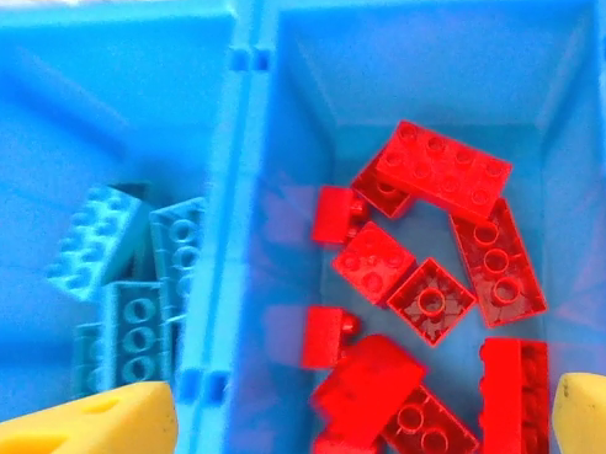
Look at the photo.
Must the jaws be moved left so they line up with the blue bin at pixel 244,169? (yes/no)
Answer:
yes
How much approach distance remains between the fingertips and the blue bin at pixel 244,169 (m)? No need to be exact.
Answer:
approx. 0.11 metres
